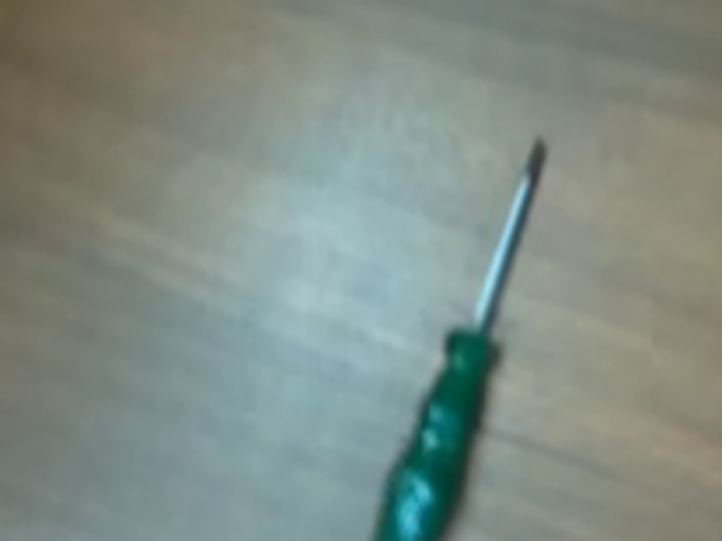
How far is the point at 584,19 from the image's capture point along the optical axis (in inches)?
14.30

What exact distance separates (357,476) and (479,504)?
1.53 inches

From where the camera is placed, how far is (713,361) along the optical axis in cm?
33.9

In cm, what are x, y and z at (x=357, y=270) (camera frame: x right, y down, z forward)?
(-0.1, -0.1, 36.9)

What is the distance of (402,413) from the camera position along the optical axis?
1.177 feet

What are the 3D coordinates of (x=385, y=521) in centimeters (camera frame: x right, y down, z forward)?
(0.8, 7.2, 33.9)

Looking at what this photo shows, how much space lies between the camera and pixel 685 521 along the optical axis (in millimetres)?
335

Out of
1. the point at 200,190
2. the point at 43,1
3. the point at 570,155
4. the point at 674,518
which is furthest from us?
the point at 43,1

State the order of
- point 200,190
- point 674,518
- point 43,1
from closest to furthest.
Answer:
1. point 674,518
2. point 200,190
3. point 43,1

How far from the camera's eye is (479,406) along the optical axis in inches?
13.91

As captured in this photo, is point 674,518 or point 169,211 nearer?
point 674,518

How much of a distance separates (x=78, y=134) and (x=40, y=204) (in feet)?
0.09

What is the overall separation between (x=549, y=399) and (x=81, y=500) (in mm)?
154

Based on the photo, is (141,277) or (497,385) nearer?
(497,385)

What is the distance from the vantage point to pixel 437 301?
1.185 ft

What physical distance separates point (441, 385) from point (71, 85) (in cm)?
17.2

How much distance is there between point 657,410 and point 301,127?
14.7 centimetres

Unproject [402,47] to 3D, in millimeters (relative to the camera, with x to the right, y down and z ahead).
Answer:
(14, -75, 377)

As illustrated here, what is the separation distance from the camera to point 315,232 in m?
0.37

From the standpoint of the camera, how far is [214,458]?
0.37m

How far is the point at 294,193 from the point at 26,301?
0.327 ft

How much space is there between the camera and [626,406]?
34.4 centimetres

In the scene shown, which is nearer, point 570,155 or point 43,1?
point 570,155
